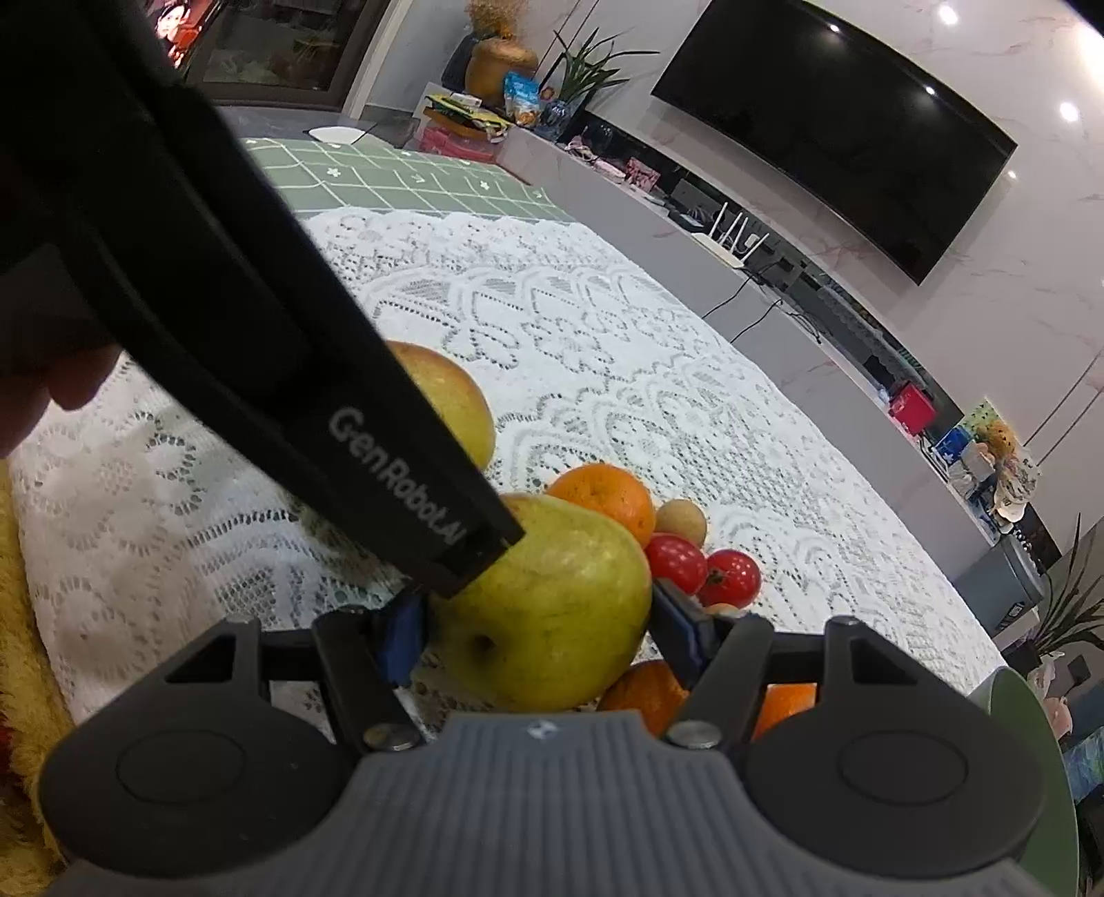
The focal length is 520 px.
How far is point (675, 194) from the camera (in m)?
1.820
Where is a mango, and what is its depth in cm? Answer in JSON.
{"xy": [448, 392], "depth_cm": 15.6}
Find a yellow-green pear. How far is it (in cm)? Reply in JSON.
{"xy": [553, 606], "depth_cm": 11.2}
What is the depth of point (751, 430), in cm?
39.9
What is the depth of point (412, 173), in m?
0.452
